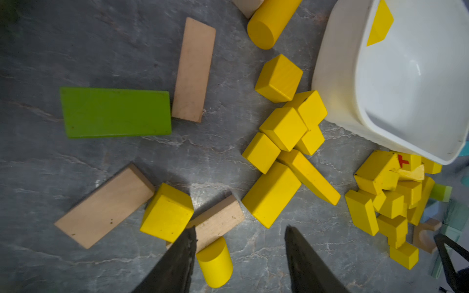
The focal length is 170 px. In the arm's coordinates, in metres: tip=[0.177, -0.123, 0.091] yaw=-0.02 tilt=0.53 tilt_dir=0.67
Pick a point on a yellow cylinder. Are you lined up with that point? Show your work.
Yellow cylinder: pixel (215, 264)
Where the gripper would land: (204, 186)
Offset right in the picture ≈ 0.001 m
Offset up in the picture ≈ -0.060 m
Picture right, in the arm's axes = (cos(yaw), sin(yaw)) = (cos(-0.02), sin(-0.02)) = (1.000, -0.020)
Picture up, in the arm's axes = (-sin(yaw), cos(yaw)) = (0.020, 1.000)
Move = offset right × picture right + offset up × picture up = 0.001 × (1.000, -0.020) + (-0.060) × (0.020, 1.000) = (0.000, -0.060) m
Target = tip + move = (0.177, -0.123) + (0.000, -0.060) = (0.177, -0.183) m
Length of the move = √(0.000² + (-0.060)²) = 0.060 m
Lined up (within 0.02 m)? 0.060 ≥ 0.02, so no
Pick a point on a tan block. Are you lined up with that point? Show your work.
Tan block: pixel (218, 217)
Where the gripper would land: (204, 186)
Offset right in the picture ≈ 0.009 m
Offset up in the picture ≈ -0.027 m
Picture right, in the arm's axes = (cos(yaw), sin(yaw)) = (cos(-0.02), sin(-0.02)) = (1.000, -0.020)
Picture up, in the arm's axes = (-sin(yaw), cos(yaw)) = (0.020, 1.000)
Move = offset right × picture right + offset up × picture up = 0.009 × (1.000, -0.020) + (-0.027) × (0.020, 1.000) = (0.008, -0.027) m
Target = tip + move = (0.177, -0.123) + (0.008, -0.027) = (0.185, -0.150) m
Length of the move = √(0.008² + (-0.027)²) = 0.028 m
Lined up (within 0.02 m)? 0.028 ≥ 0.02, so no
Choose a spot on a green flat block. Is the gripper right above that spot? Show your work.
Green flat block: pixel (115, 112)
Where the gripper would land: (204, 186)
Offset right in the picture ≈ -0.063 m
Offset up in the picture ≈ 0.068 m
Picture right, in the arm's axes = (cos(yaw), sin(yaw)) = (cos(-0.02), sin(-0.02)) = (1.000, -0.020)
Picture up, in the arm's axes = (-sin(yaw), cos(yaw)) = (0.020, 1.000)
Move = offset right × picture right + offset up × picture up = -0.063 × (1.000, -0.020) + 0.068 × (0.020, 1.000) = (-0.062, 0.069) m
Target = tip + move = (0.177, -0.123) + (-0.062, 0.069) = (0.115, -0.054) m
Length of the move = √((-0.062)² + 0.069²) = 0.093 m
Lined up (within 0.02 m)? 0.093 ≥ 0.02, so no
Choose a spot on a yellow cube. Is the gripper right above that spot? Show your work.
Yellow cube: pixel (166, 213)
Where the gripper would land: (204, 186)
Offset right in the picture ≈ -0.037 m
Offset up in the picture ≈ -0.004 m
Picture right, in the arm's axes = (cos(yaw), sin(yaw)) = (cos(-0.02), sin(-0.02)) = (1.000, -0.020)
Picture up, in the arm's axes = (-sin(yaw), cos(yaw)) = (0.020, 1.000)
Move = offset right × picture right + offset up × picture up = -0.037 × (1.000, -0.020) + (-0.004) × (0.020, 1.000) = (-0.037, -0.003) m
Target = tip + move = (0.177, -0.123) + (-0.037, -0.003) = (0.140, -0.126) m
Length of the move = √((-0.037)² + (-0.003)²) = 0.037 m
Lined up (within 0.02 m)? 0.037 ≥ 0.02, so no
